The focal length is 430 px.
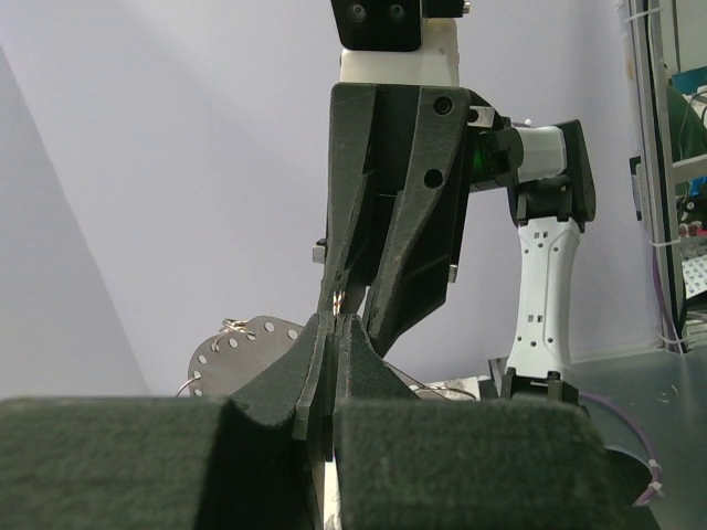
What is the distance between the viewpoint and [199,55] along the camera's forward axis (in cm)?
73.2

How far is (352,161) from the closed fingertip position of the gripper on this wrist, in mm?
80

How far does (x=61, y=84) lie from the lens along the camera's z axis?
79.2 centimetres

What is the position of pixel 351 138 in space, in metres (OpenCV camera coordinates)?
(-0.002, -0.059, 0.195)

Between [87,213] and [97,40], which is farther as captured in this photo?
[87,213]

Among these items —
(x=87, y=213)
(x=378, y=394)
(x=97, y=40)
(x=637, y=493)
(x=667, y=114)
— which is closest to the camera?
(x=378, y=394)

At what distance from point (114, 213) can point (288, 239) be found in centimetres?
36.5

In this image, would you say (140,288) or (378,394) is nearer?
(378,394)

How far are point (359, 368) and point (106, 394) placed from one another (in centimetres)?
95.1

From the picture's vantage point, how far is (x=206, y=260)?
85.6 cm

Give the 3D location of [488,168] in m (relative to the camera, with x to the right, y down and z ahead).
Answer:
(0.095, -0.074, 0.313)

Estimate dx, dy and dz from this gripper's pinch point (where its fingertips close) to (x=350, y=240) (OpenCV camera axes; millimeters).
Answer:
(4, -31, 27)

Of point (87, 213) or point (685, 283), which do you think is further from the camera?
point (87, 213)

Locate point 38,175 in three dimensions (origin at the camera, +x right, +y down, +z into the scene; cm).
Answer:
(-60.1, -18.0, 80.6)

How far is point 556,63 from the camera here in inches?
25.74

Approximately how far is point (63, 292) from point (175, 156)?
1.102ft

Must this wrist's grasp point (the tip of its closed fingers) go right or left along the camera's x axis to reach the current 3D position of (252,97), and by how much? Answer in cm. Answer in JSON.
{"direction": "left", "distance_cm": 17.3}

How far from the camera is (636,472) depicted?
1.655 feet

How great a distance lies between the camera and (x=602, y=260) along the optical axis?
72.5 centimetres

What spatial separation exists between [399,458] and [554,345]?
494 millimetres

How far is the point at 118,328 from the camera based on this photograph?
0.928 m

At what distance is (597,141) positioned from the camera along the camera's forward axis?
675 mm

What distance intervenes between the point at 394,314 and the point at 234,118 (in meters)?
0.683

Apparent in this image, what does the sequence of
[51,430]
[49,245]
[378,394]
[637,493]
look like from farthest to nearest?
[49,245]
[637,493]
[378,394]
[51,430]

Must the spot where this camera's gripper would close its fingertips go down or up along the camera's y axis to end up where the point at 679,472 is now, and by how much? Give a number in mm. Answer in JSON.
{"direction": "down", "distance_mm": 211}

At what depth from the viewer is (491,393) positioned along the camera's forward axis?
73.5cm

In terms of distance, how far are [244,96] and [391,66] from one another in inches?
23.88
